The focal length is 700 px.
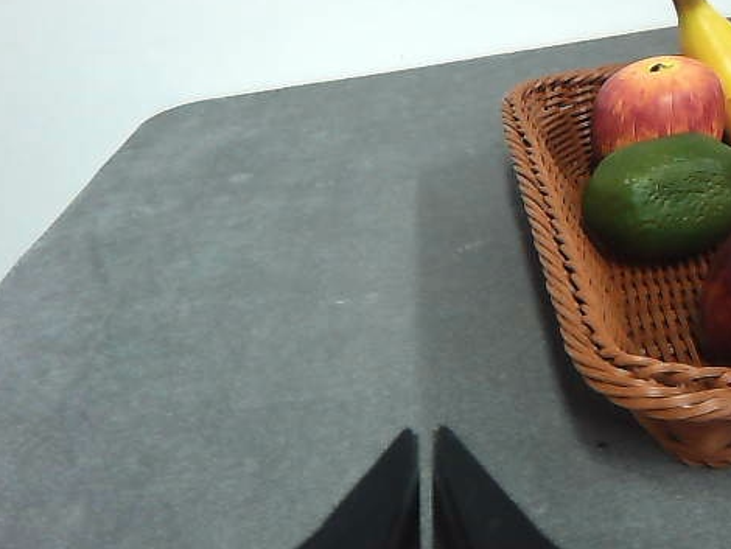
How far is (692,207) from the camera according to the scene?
0.302 m

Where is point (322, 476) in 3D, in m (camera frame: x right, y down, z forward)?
(-0.016, 0.079, 0.278)

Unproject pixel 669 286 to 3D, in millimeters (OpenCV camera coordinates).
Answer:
(139, 6, 314)

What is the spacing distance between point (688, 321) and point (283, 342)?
190 mm

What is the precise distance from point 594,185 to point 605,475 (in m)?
0.136

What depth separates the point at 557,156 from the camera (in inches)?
16.26

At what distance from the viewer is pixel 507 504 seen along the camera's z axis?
0.303 ft

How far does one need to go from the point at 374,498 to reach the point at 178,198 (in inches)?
18.41

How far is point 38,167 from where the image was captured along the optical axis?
0.776 m

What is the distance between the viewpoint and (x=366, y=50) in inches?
27.37

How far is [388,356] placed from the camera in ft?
1.087

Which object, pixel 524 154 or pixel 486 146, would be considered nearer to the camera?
pixel 524 154

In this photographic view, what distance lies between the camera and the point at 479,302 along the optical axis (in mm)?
353

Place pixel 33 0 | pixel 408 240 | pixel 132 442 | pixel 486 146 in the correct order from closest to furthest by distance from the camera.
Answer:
pixel 132 442 → pixel 408 240 → pixel 486 146 → pixel 33 0

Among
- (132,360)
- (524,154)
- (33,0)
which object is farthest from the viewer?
(33,0)

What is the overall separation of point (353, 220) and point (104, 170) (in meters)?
0.283

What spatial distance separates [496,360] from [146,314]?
7.92 inches

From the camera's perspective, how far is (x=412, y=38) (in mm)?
686

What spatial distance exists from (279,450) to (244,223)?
21.7 centimetres

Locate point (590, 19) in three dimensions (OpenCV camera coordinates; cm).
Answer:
(21.6, -24.6, 66.8)

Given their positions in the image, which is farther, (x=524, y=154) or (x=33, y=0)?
(x=33, y=0)

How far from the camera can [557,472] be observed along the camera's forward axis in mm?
255
